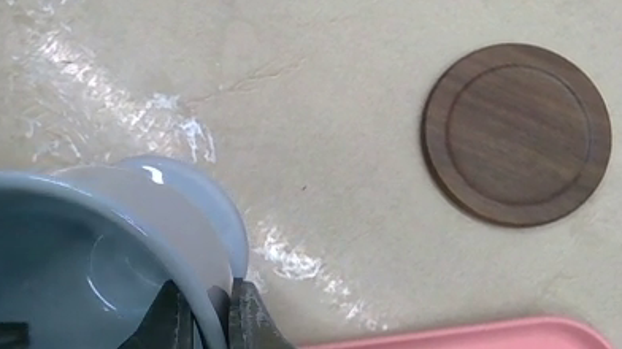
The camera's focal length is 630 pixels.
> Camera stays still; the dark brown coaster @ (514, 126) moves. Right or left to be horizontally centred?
left
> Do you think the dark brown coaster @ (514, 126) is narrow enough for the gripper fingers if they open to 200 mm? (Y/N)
Y
